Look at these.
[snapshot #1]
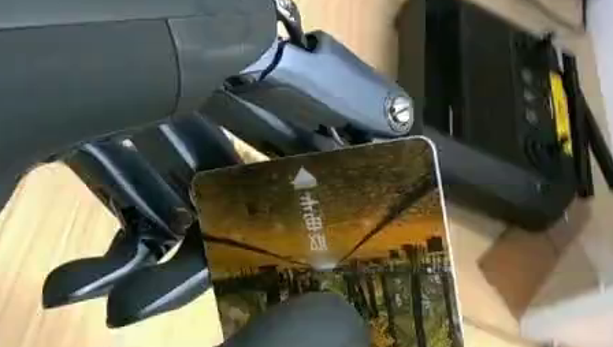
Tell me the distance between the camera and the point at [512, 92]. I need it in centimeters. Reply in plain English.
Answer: From where the picture was taken, the point at [512, 92] is about 40.6 centimetres away.
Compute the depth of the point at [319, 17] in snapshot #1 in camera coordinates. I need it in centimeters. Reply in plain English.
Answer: The camera's distance to the point at [319, 17] in snapshot #1 comes out to 42.4 centimetres.
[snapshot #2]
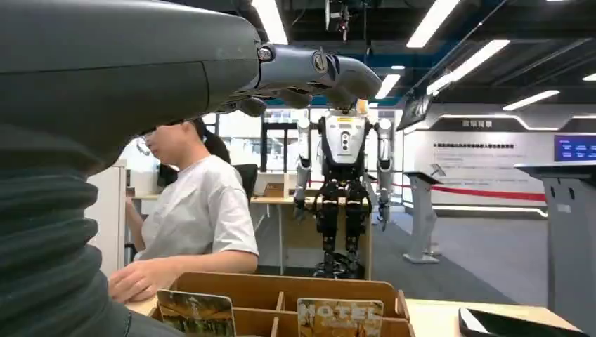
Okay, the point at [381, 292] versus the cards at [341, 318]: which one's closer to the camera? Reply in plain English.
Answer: Comparing the point at [381, 292] with the cards at [341, 318], the nearer to the camera is the cards at [341, 318].
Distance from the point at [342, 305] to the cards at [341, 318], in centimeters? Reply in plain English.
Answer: The segment joining the cards at [341, 318] and the point at [342, 305] has a length of 1.0 centimetres.
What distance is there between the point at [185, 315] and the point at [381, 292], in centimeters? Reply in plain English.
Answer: In the real scene, the point at [185, 315] and the point at [381, 292] are separated by 14.0 centimetres, point to point.
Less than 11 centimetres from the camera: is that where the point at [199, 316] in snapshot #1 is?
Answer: nope
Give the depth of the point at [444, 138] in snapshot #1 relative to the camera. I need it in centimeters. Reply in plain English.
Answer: The range from the camera to the point at [444, 138] in snapshot #1 is 36.1 centimetres.
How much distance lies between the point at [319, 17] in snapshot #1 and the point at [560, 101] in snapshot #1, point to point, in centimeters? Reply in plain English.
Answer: Straight-line distance, the point at [319, 17] in snapshot #1 to the point at [560, 101] in snapshot #1: 18.1 centimetres.
